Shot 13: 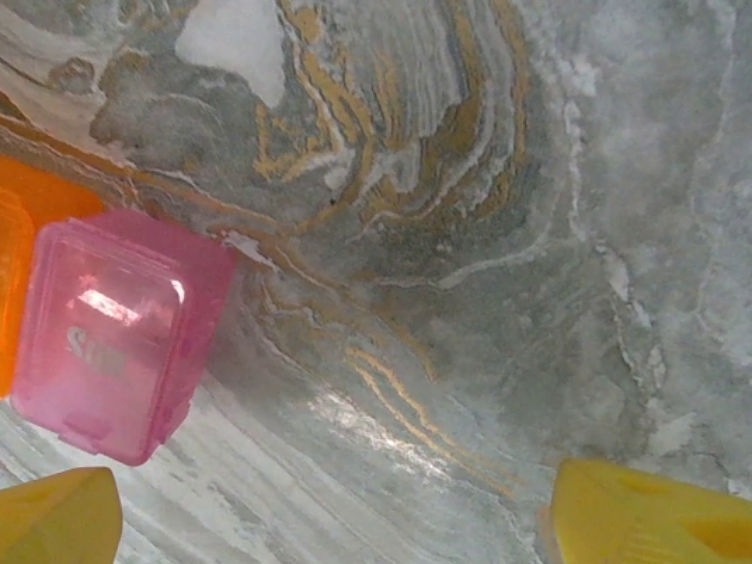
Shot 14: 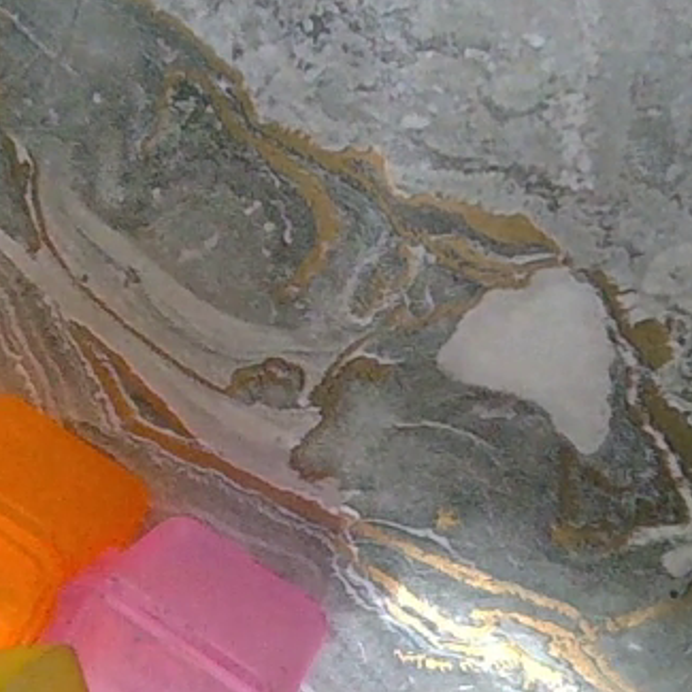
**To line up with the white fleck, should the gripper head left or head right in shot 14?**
right

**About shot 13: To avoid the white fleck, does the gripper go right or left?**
right

